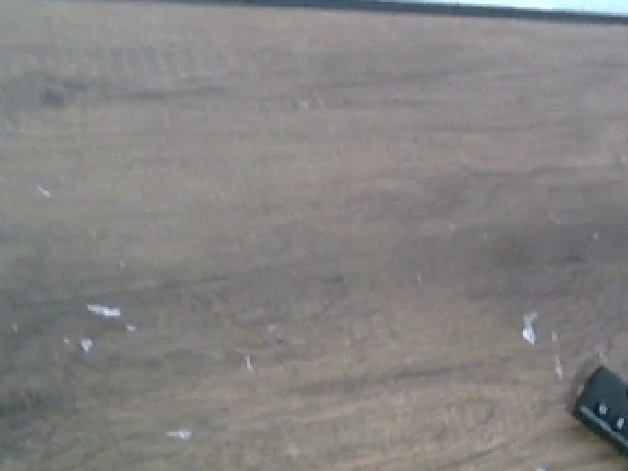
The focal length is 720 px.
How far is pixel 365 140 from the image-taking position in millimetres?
473

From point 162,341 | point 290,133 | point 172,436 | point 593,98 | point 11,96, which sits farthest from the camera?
point 593,98

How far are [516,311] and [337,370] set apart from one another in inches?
4.84

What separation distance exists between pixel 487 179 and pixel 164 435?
276 mm

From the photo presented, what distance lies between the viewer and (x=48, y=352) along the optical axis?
32.7 cm

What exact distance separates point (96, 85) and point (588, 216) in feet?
1.08

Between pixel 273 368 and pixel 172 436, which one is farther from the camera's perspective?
pixel 273 368

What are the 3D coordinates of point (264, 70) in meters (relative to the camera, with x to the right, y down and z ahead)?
(-0.032, -0.108, 0.486)

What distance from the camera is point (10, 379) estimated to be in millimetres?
315

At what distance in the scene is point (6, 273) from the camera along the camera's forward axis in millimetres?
345

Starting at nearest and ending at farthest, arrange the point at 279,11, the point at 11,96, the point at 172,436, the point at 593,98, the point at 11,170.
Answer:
the point at 172,436 < the point at 11,170 < the point at 11,96 < the point at 279,11 < the point at 593,98

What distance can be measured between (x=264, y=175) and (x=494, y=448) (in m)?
0.20

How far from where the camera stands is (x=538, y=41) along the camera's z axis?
24.02 inches

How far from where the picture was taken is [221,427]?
0.33 metres

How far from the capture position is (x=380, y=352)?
14.73 inches

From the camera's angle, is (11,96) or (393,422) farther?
(11,96)

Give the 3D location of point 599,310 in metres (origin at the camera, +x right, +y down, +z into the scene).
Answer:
(0.177, 0.046, 0.436)

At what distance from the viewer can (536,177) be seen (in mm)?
498

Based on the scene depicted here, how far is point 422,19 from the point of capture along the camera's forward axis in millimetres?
581

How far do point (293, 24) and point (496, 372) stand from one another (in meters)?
0.29

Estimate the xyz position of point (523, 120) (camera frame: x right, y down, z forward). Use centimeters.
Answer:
(15.7, -8.5, 53.5)

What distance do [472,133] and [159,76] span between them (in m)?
0.21

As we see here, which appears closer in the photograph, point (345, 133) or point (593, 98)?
point (345, 133)
